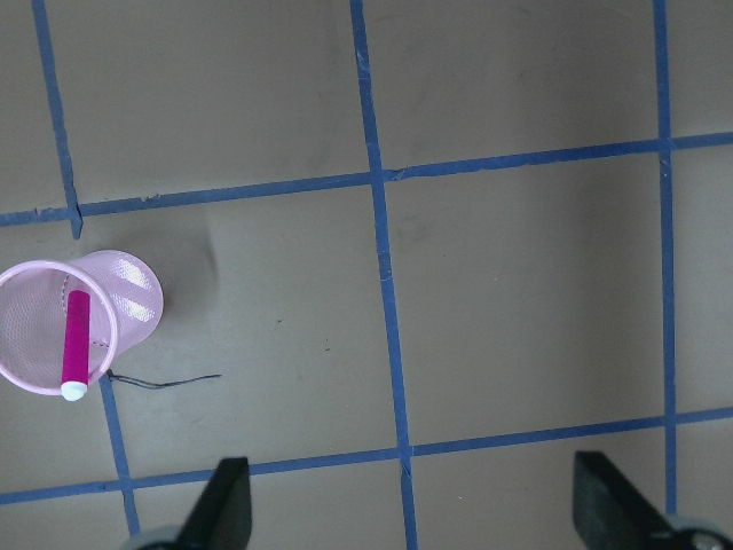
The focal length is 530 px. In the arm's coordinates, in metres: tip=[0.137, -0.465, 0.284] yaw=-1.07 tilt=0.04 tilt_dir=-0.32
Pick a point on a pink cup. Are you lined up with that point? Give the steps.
Pink cup: at (123, 287)
Where the gripper would land: (375, 313)
Gap right in the image ≈ -0.184 m
Gap up in the image ≈ 0.033 m
Image right, in the arm's axes = (cos(yaw), sin(yaw)) = (cos(-1.07), sin(-1.07)) = (0.480, -0.877)
Image up, in the arm's axes = (-sin(yaw), cos(yaw)) = (0.877, 0.480)
Move = gap right × image right + gap up × image up = -0.184 × (0.480, -0.877) + 0.033 × (0.877, 0.480) = (-0.059, 0.177) m
New position = tip + move = (0.137, -0.465) + (-0.059, 0.177) = (0.078, -0.288) m
Length of the move = √((-0.059)² + 0.177²) = 0.187 m
Lined up (within 0.02 m)? 0.187 ≥ 0.02, so no
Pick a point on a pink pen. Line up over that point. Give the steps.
Pink pen: at (75, 375)
Where the gripper would land: (375, 313)
Gap right in the image ≈ -0.197 m
Gap up in the image ≈ -0.019 m
Image right, in the arm's axes = (cos(yaw), sin(yaw)) = (cos(-1.07), sin(-1.07)) = (0.480, -0.877)
Image up, in the arm's axes = (-sin(yaw), cos(yaw)) = (0.877, 0.480)
Move = gap right × image right + gap up × image up = -0.197 × (0.480, -0.877) + (-0.019) × (0.877, 0.480) = (-0.111, 0.164) m
New position = tip + move = (0.137, -0.465) + (-0.111, 0.164) = (0.026, -0.301) m
Length of the move = √((-0.111)² + 0.164²) = 0.198 m
Lined up before moving (within 0.02 m)? 0.198 ≥ 0.02, so no
